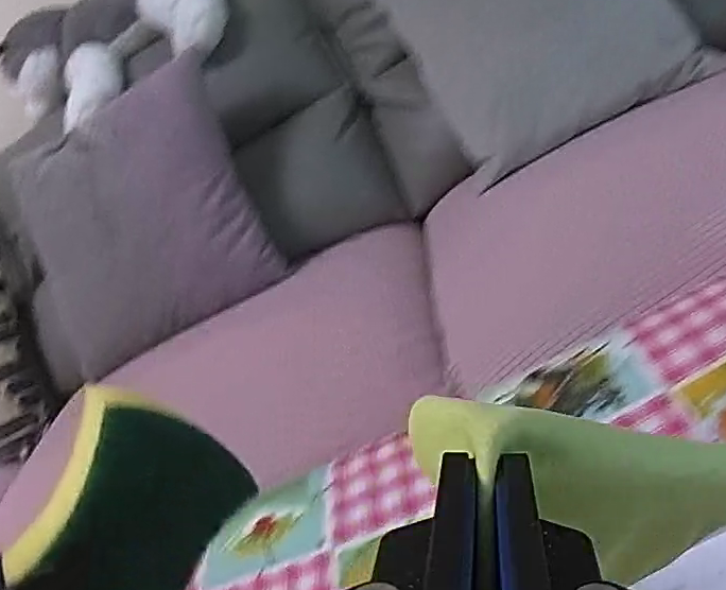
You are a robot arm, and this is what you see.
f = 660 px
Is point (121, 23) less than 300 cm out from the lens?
Yep.
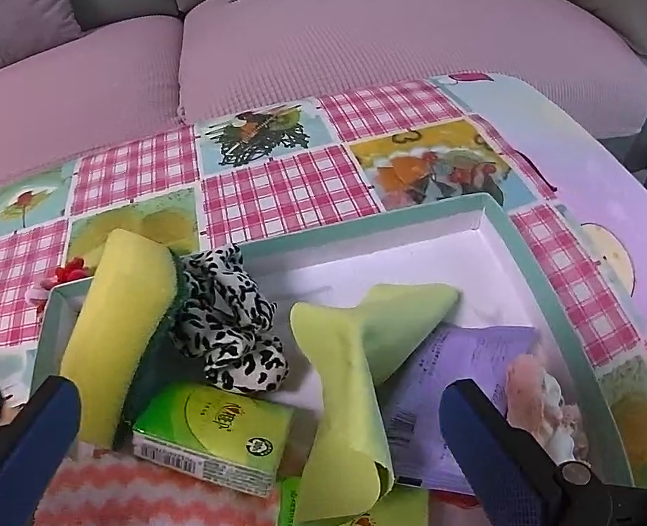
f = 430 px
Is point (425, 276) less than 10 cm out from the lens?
Nope.
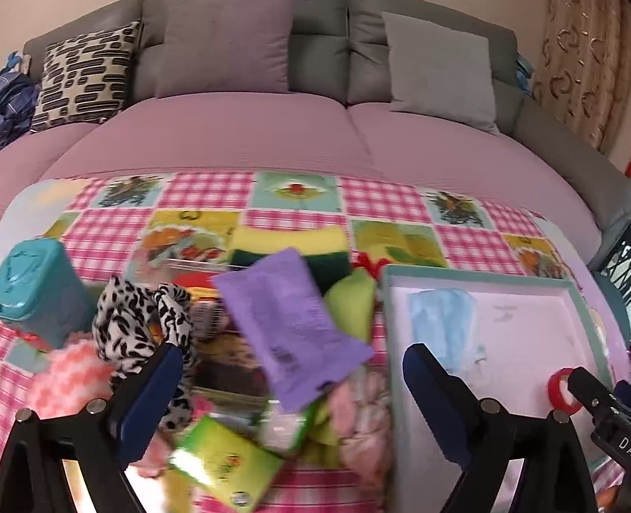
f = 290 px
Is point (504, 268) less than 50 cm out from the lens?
Yep.
